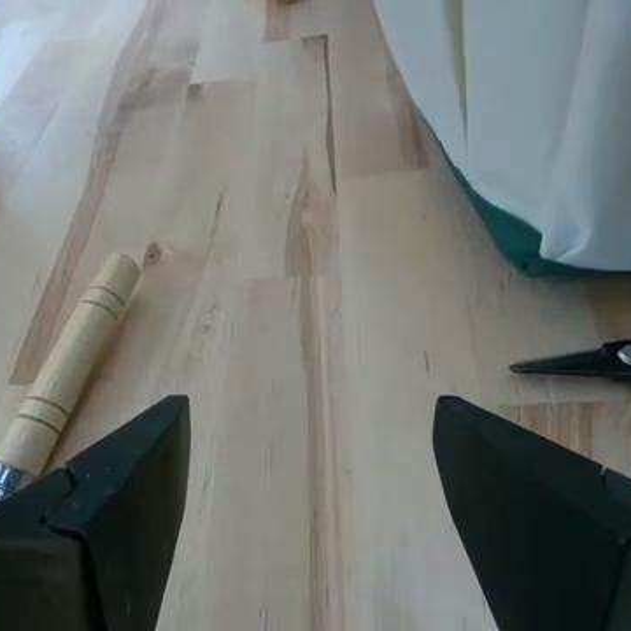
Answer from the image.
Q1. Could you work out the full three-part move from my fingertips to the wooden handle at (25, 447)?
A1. Left: 89mm, down: 48mm and forward: 64mm.

